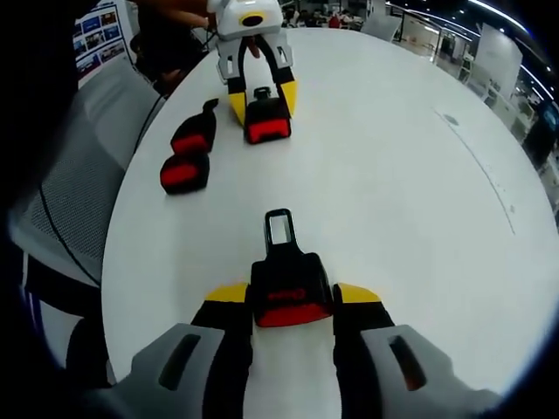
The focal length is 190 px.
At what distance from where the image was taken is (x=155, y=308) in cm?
11.9

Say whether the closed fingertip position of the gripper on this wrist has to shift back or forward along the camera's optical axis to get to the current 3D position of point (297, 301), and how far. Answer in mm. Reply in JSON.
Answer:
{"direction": "back", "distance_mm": 30}

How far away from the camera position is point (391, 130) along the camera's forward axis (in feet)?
0.68

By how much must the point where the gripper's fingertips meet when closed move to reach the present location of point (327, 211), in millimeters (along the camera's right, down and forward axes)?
(31, -56, 30)

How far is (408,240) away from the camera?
13.4 centimetres

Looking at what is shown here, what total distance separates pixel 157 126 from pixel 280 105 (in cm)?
26.5

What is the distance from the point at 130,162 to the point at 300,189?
0.30m

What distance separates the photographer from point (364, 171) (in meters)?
0.17

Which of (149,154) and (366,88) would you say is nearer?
(149,154)

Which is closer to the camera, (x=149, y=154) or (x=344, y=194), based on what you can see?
(x=344, y=194)

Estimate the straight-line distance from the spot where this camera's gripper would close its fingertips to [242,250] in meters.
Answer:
0.05

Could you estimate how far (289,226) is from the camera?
14.8 cm

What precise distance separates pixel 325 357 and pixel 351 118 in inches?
10.58

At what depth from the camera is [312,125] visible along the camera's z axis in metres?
0.22

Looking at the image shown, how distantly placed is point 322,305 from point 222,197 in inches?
5.19

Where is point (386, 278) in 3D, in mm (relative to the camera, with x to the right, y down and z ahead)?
(79, 58, 122)

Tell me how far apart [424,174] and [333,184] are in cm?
11.8

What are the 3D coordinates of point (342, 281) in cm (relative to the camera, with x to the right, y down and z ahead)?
(4.3, 5.8, 12.5)

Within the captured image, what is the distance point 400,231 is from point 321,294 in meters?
0.10

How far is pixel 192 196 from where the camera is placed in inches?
6.97

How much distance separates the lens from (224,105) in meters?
0.27

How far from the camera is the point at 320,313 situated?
0.304ft

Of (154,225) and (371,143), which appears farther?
(371,143)

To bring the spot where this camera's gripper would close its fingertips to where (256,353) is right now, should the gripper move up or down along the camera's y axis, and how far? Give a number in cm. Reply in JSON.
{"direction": "down", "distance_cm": 4.8}

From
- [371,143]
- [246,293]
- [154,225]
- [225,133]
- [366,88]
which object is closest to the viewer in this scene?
[246,293]

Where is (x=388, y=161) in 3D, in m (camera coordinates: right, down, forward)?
(0.114, -0.048, 0.180)

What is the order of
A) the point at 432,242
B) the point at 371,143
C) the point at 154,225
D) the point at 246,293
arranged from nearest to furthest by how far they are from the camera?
the point at 246,293 < the point at 432,242 < the point at 154,225 < the point at 371,143
